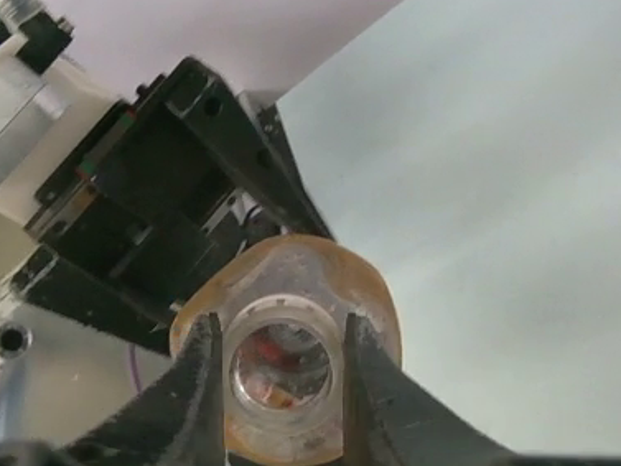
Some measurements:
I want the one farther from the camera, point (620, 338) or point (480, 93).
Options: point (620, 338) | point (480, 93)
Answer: point (480, 93)
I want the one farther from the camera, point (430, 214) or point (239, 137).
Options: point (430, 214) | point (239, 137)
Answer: point (430, 214)
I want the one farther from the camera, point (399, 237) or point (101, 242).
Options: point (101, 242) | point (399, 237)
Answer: point (399, 237)
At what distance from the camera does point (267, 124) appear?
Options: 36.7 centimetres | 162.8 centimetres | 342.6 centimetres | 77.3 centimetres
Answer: 77.3 centimetres
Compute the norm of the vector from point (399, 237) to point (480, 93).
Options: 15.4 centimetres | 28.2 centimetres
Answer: 15.4 centimetres
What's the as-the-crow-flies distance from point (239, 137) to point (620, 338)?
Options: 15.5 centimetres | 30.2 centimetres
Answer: 30.2 centimetres
